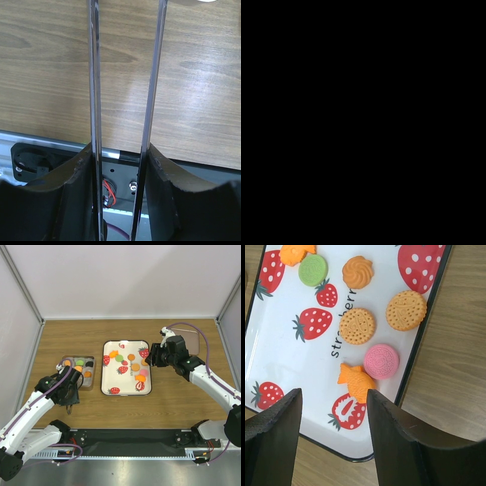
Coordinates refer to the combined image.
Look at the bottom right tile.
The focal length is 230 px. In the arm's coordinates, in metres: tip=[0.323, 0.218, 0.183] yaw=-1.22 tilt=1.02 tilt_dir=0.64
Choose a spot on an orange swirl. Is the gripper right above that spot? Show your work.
Orange swirl: at (357, 272)
Going straight down, the gripper lands at: (387, 393)
Offset right in the image ≈ -0.029 m
Offset up in the image ≈ 0.154 m
Image right, in the arm's axes = (cos(yaw), sin(yaw)) = (cos(-1.22), sin(-1.22)) = (0.344, -0.939)
Image up, in the arm's axes = (-sin(yaw), cos(yaw)) = (0.939, 0.344)
Move = offset right · image right + offset up · image up = -0.029 · (0.344, -0.939) + 0.154 · (0.939, 0.344) = (0.135, 0.080) m
Target = tip + move = (0.323, 0.218) + (0.135, 0.080) = (0.458, 0.298) m
Length of the move = √(0.135² + 0.080²) = 0.157 m
Lined up (within 0.02 m)? 0.157 ≥ 0.02, so no
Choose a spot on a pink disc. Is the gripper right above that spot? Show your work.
Pink disc: at (381, 361)
Going straight down, the gripper lands at: (387, 393)
Offset right in the image ≈ -0.003 m
Offset up in the image ≈ 0.039 m
Image right, in the arm's axes = (cos(yaw), sin(yaw)) = (cos(-1.22), sin(-1.22)) = (0.344, -0.939)
Image up, in the arm's axes = (-sin(yaw), cos(yaw)) = (0.939, 0.344)
Move = offset right · image right + offset up · image up = -0.003 · (0.344, -0.939) + 0.039 · (0.939, 0.344) = (0.036, 0.016) m
Target = tip + move = (0.323, 0.218) + (0.036, 0.016) = (0.359, 0.234) m
Length of the move = √(0.036² + 0.016²) = 0.039 m
Lined up (within 0.02 m)? 0.039 ≥ 0.02, so no
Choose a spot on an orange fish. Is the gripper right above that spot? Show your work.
Orange fish: at (299, 247)
Going straight down, the gripper lands at: (387, 393)
Offset right in the image ≈ -0.114 m
Offset up in the image ≈ 0.206 m
Image right, in the arm's axes = (cos(yaw), sin(yaw)) = (cos(-1.22), sin(-1.22)) = (0.344, -0.939)
Image up, in the arm's axes = (-sin(yaw), cos(yaw)) = (0.939, 0.344)
Move = offset right · image right + offset up · image up = -0.114 · (0.344, -0.939) + 0.206 · (0.939, 0.344) = (0.154, 0.178) m
Target = tip + move = (0.323, 0.218) + (0.154, 0.178) = (0.477, 0.396) m
Length of the move = √(0.154² + 0.178²) = 0.235 m
Lined up (within 0.02 m)? 0.235 ≥ 0.02, so no
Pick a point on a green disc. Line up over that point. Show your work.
Green disc: at (313, 269)
Going straight down, the gripper lands at: (387, 393)
Offset right in the image ≈ -0.095 m
Offset up in the image ≈ 0.173 m
Image right, in the arm's axes = (cos(yaw), sin(yaw)) = (cos(-1.22), sin(-1.22)) = (0.344, -0.939)
Image up, in the arm's axes = (-sin(yaw), cos(yaw)) = (0.939, 0.344)
Move = offset right · image right + offset up · image up = -0.095 · (0.344, -0.939) + 0.173 · (0.939, 0.344) = (0.130, 0.149) m
Target = tip + move = (0.323, 0.218) + (0.130, 0.149) = (0.453, 0.367) m
Length of the move = √(0.130² + 0.149²) = 0.198 m
Lined up before moving (within 0.02 m)? 0.198 ≥ 0.02, so no
